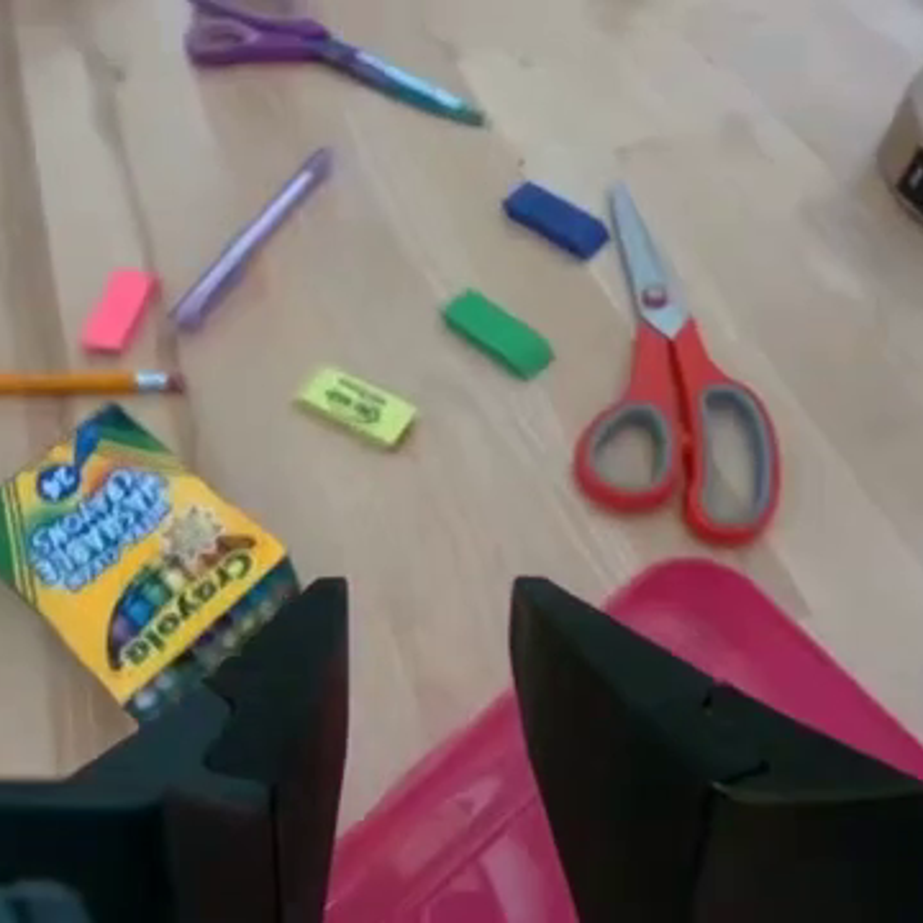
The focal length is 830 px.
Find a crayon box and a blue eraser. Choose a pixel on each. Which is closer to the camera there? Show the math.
Crayon box: pixel (147, 567), depth ≈ 27.6 cm
Blue eraser: pixel (534, 206), depth ≈ 38.9 cm
Compare the depths: 27.6 < 38.9
Answer: crayon box
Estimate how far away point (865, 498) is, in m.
0.307
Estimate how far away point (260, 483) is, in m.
0.321
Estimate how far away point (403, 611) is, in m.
0.291
